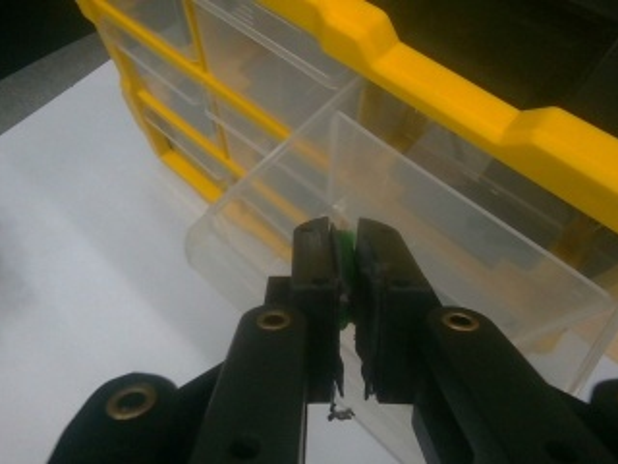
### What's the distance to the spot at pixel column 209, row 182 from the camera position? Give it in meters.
about 0.462 meters

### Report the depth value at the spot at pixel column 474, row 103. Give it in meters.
about 0.144 meters

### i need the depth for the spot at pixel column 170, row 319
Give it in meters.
about 0.419 meters

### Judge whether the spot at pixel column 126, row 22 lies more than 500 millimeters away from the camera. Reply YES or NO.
NO

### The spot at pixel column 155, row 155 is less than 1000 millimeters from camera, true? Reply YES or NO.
YES

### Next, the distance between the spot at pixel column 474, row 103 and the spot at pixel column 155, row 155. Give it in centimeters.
about 44.1 centimeters

